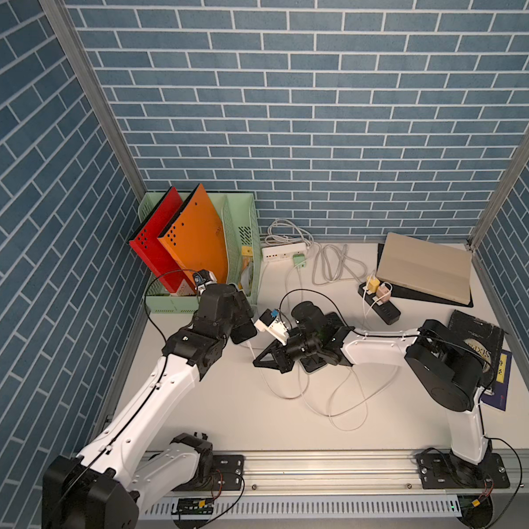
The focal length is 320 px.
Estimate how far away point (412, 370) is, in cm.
53.1
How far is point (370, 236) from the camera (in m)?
1.26
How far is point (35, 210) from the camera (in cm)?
66.2
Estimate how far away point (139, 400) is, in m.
0.47
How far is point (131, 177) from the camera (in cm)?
102.4
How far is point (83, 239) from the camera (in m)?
0.81
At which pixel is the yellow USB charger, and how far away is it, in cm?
(372, 283), 102.5 cm
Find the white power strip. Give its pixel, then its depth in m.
(281, 253), 1.149 m
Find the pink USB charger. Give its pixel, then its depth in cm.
(383, 292), 100.0 cm
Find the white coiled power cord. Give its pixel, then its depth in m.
(329, 261), 1.179 m
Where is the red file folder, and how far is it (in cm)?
(146, 244), 84.3 cm
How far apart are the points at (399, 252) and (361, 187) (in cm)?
30.8
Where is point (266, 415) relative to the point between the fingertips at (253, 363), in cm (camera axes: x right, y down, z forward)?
3.2, 13.6, 1.0
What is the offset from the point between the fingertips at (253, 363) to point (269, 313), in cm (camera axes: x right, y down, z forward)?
4.3, -13.1, -3.3
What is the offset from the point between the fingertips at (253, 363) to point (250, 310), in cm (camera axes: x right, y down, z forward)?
0.6, -14.4, -7.6
